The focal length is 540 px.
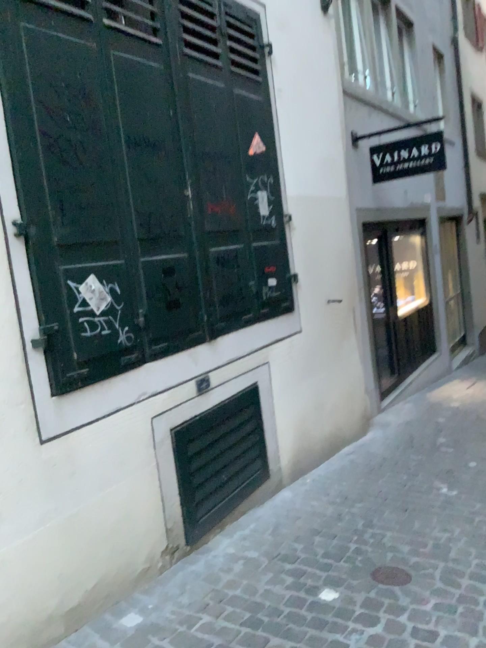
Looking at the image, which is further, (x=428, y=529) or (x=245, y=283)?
(x=245, y=283)

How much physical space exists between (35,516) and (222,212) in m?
1.92

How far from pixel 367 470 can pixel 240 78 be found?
2871mm

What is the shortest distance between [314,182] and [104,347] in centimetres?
249

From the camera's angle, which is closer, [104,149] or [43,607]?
[43,607]

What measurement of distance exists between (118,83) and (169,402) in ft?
5.05

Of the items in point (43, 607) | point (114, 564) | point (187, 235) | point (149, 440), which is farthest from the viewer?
point (187, 235)

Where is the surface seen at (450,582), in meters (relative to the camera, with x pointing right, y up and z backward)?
(0.95, -1.21, -2.47)

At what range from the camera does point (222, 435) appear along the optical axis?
3158 millimetres

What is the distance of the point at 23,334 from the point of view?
204 cm

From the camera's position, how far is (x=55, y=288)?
7.09ft

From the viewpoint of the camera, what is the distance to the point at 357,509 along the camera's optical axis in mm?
3311

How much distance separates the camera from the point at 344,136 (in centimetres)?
480

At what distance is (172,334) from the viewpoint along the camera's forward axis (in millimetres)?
2779

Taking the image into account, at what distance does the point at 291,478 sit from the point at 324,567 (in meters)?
1.16

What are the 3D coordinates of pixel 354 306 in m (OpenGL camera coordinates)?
(1.03, 0.10, -4.93)

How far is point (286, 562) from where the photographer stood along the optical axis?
269 centimetres

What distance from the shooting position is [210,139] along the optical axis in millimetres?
3105

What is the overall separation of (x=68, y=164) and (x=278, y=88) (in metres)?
2.11

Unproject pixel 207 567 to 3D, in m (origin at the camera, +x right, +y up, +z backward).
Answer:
(-0.17, -1.23, -2.67)

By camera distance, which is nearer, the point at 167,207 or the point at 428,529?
the point at 167,207

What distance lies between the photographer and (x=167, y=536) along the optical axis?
267 cm

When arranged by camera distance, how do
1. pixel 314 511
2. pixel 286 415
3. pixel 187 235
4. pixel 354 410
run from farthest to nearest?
pixel 354 410, pixel 286 415, pixel 314 511, pixel 187 235
